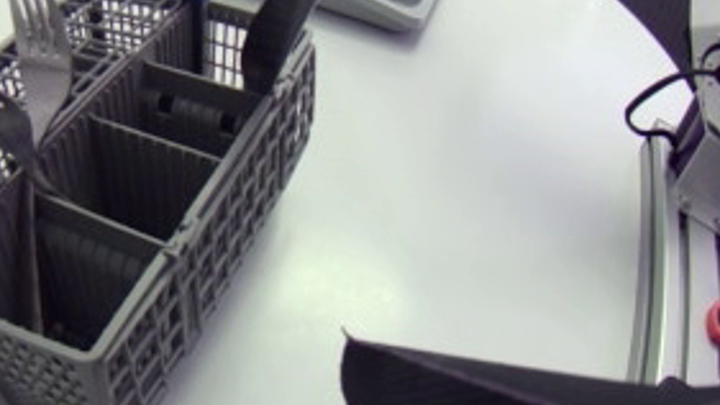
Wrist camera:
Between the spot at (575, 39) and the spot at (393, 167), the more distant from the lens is the spot at (575, 39).
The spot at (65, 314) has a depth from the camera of 24.8 cm.
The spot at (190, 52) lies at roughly 32.0 cm from the camera.
